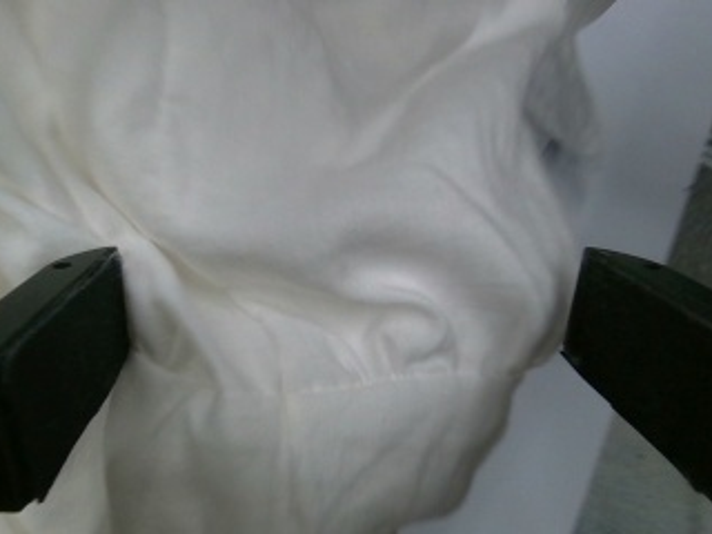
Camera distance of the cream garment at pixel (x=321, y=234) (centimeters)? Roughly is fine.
Roughly 11 cm.
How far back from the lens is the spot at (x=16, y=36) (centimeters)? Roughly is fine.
Estimated at 11 cm.
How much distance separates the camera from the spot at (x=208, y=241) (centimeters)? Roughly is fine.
The depth is 11 cm.
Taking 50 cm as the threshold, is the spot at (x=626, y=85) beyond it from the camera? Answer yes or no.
no
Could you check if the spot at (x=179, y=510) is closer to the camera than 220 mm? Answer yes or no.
yes
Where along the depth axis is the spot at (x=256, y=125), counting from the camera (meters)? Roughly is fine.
0.12 m.
